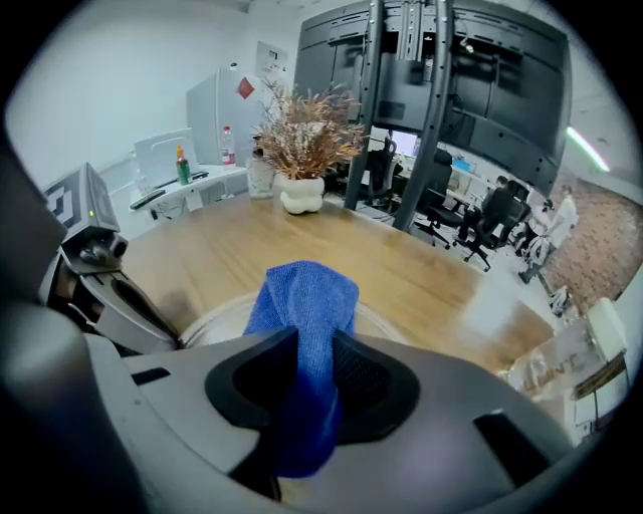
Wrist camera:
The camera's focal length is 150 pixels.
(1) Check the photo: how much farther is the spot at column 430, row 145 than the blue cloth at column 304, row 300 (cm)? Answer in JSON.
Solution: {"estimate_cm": 19}
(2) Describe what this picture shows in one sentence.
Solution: A gripper holds a blue cloth over a wooden table with a white vase of dried plants on it, in an office with black chairs, desks and large screens seen from behind.
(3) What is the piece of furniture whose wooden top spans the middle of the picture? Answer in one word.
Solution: Table
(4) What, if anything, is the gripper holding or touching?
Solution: The gripper is holding a blue cloth.
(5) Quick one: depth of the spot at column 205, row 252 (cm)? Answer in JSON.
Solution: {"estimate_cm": 23}
